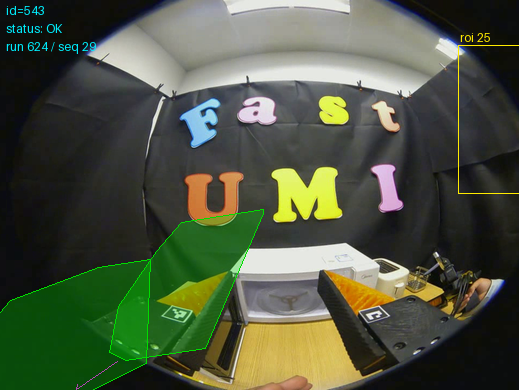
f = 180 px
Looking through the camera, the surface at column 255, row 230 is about 0.797 m away.
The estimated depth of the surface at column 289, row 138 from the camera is 0.857 m.
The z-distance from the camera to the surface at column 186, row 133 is 0.897 m.
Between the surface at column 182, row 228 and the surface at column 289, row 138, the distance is 0.762 m.
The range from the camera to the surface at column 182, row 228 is 0.807 m.
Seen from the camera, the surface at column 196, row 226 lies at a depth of 0.811 m.
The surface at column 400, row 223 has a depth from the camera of 0.690 m.
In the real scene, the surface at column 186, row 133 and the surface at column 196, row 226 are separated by 0.598 m, point to point.
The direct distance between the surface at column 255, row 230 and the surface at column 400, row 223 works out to 0.775 m.
